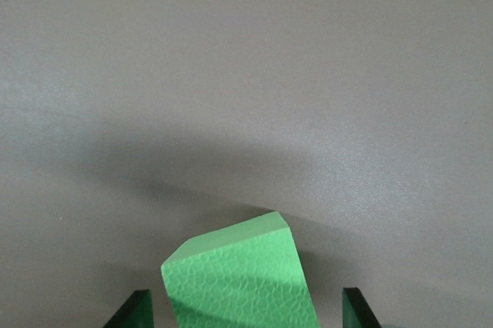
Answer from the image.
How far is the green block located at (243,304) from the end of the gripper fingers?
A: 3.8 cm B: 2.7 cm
B: 2.7 cm
